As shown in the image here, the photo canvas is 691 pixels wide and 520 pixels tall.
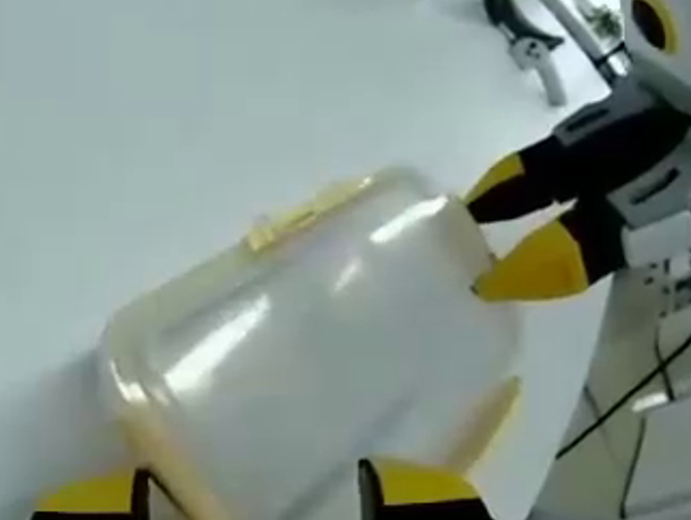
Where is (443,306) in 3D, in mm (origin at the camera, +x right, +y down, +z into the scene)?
(38, 18, 175)

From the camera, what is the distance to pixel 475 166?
412 mm

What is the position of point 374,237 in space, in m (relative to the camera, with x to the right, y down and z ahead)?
(0.011, -0.008, 0.166)

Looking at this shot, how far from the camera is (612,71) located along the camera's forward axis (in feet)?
8.602

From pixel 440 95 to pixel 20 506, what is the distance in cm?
46.5

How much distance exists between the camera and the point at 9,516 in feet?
0.369

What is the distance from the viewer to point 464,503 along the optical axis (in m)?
0.084

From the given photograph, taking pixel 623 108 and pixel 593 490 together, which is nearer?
pixel 623 108

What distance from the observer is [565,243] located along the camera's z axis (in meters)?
0.162

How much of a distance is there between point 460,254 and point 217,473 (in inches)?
5.25

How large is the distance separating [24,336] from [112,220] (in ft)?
0.223

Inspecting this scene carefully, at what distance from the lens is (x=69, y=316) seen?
0.521 ft

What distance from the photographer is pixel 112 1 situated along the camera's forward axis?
0.791 feet

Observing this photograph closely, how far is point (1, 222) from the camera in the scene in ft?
0.502

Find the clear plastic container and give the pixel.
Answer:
[312, 351]

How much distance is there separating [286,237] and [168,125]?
13.2cm

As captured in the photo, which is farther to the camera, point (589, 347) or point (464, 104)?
point (464, 104)
